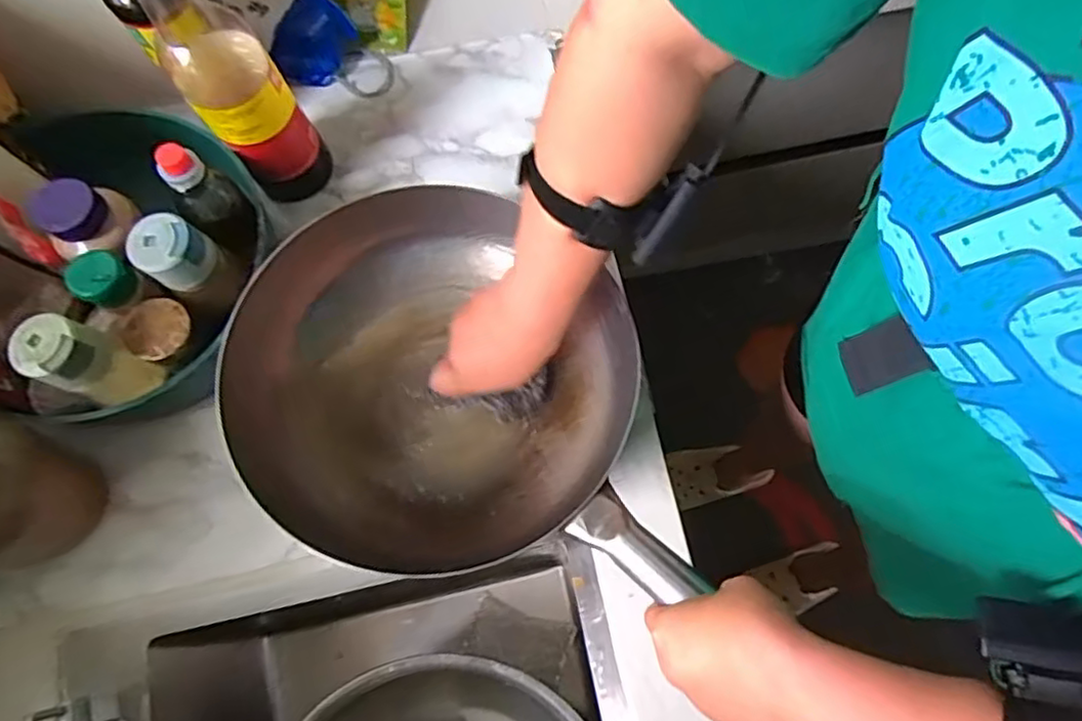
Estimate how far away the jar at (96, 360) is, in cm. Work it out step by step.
Edge pixels: (12, 332), (158, 388)
Physical size ~ 12.3 cm
Size in pixels = sqrt((158 - 12)**2 + (388 - 332)**2) = 156 px
Focal length ~ 660 px
Depth = focal length * physical size / size in pixels = 660 * 12.3 / 156 = 52.0 cm
